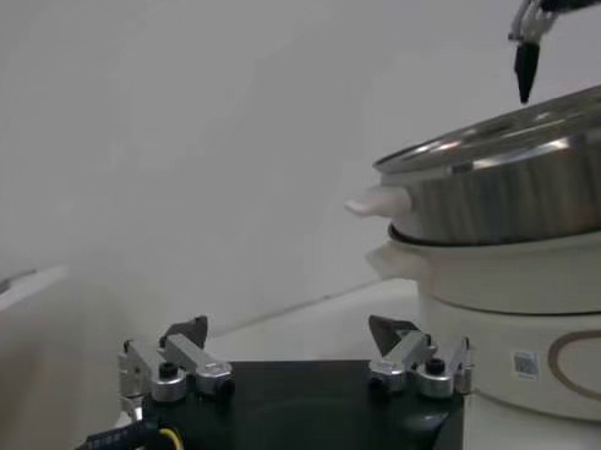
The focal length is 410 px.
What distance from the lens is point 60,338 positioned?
2.296ft

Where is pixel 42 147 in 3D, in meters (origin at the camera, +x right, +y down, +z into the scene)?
(-0.445, -0.134, 0.657)

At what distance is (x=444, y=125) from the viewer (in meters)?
0.696

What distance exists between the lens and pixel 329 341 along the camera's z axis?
55.6 centimetres

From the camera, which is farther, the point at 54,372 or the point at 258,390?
the point at 54,372

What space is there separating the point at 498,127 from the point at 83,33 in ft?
2.109

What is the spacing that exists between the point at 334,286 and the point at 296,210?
0.496 ft

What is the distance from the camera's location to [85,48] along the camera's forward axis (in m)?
0.643

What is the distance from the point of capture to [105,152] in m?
0.665

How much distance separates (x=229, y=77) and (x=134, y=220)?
29.4 cm

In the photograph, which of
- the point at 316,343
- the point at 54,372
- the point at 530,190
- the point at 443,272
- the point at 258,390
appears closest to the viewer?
the point at 258,390

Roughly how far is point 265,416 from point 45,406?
0.791m

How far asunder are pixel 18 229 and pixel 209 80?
1.404 ft

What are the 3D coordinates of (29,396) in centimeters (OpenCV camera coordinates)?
(-50.9, 32.3, 70.6)

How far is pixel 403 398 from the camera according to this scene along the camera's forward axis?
15.0 centimetres

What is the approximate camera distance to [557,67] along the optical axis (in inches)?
27.26

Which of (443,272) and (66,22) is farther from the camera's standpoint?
(66,22)

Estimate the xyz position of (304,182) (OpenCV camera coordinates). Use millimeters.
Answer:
(5, -72, 695)

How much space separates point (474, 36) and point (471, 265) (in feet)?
1.704

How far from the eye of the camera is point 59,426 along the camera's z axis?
2.355 ft

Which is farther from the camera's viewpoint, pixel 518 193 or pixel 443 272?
pixel 443 272

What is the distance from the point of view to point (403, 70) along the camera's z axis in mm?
681

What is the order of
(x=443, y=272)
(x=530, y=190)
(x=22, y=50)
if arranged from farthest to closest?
(x=22, y=50) > (x=443, y=272) > (x=530, y=190)
